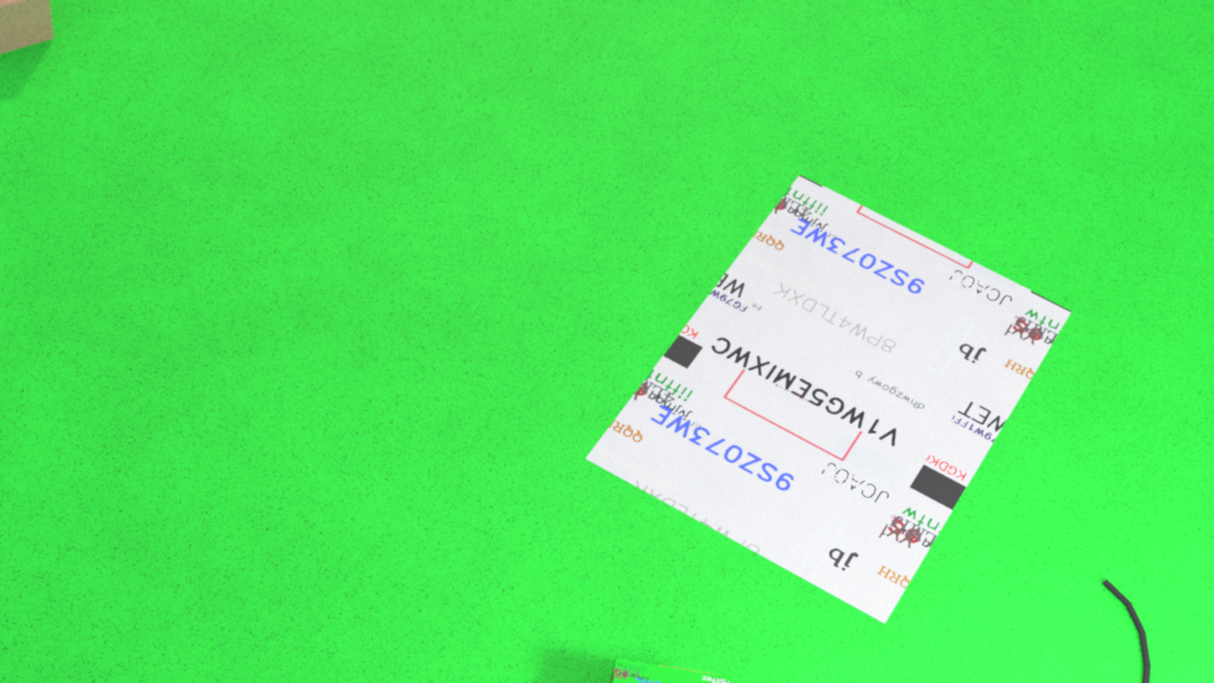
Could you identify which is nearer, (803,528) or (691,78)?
(803,528)

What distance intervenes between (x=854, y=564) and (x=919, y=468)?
0.090m

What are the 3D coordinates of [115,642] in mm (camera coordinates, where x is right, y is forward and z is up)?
(-280, 1266, -171)

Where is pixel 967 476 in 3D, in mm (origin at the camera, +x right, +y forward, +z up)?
(229, 1412, -86)

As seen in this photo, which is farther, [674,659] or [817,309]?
[817,309]

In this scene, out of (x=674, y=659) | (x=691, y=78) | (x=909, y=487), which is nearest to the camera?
(x=674, y=659)

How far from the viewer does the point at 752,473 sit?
4.572ft

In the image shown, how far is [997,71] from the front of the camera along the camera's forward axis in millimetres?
1649

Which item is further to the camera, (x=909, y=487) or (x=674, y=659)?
(x=909, y=487)

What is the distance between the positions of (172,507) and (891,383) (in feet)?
1.533

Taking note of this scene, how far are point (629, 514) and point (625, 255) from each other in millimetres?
209

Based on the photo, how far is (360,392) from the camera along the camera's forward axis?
1.396m

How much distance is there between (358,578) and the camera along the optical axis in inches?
51.66

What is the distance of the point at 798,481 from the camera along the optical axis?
1.394 metres

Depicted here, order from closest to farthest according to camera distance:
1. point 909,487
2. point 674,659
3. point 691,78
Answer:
1. point 674,659
2. point 909,487
3. point 691,78

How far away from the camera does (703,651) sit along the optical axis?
4.296ft

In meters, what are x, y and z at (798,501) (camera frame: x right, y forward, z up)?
(0.119, 1.385, -0.099)

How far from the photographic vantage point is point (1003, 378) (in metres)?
1.466

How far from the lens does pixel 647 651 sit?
130.5 cm

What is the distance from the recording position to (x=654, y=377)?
1.432 metres

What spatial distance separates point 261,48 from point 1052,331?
0.584 metres

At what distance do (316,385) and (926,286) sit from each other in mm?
419

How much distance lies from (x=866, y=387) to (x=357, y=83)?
0.420 m
